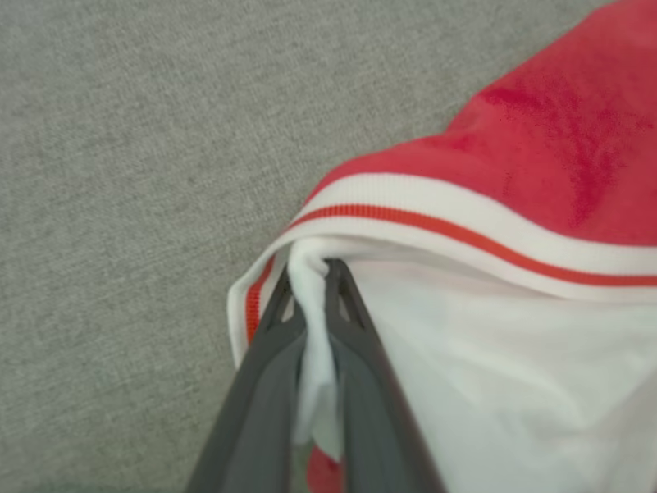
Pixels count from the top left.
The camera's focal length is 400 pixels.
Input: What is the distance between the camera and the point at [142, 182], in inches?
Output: 4.4
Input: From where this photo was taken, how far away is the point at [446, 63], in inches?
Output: 4.9
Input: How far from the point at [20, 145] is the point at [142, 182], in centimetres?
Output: 4.0
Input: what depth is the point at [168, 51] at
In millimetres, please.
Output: 121
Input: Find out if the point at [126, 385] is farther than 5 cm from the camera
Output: Yes.
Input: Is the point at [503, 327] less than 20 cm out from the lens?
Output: Yes.
